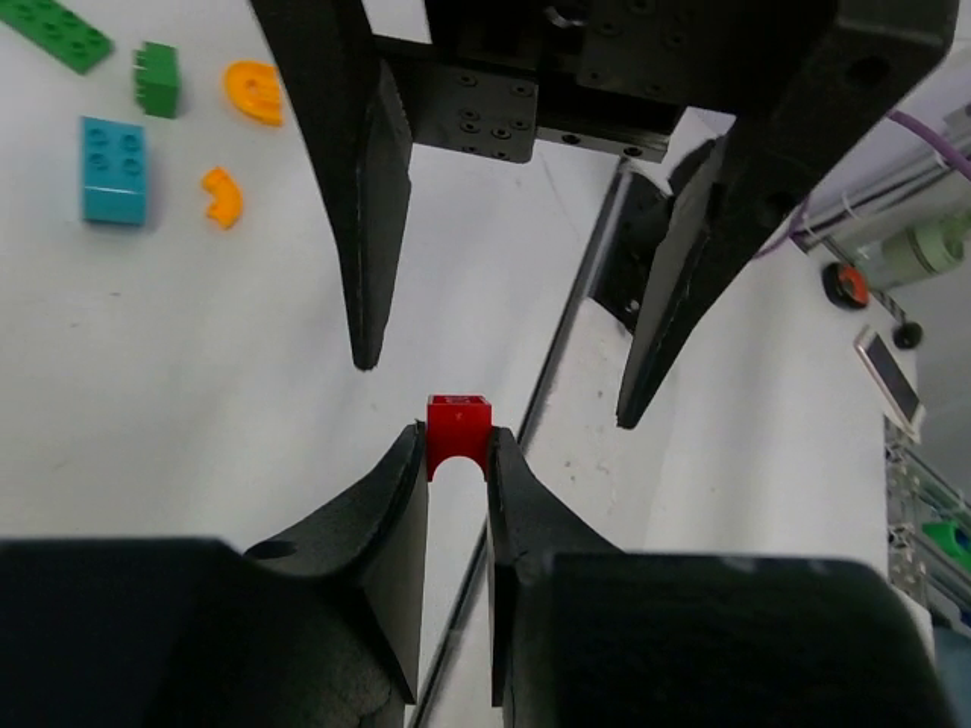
Guess the length of the cyan lego at pixel (116, 167). Answer in centimetres. Leave out the unit.
6

When you look at this picture and think about how far things are from the camera, which would you say is nearer, the small red lego at pixel (457, 417) or the cyan lego at pixel (116, 167)?
small red lego

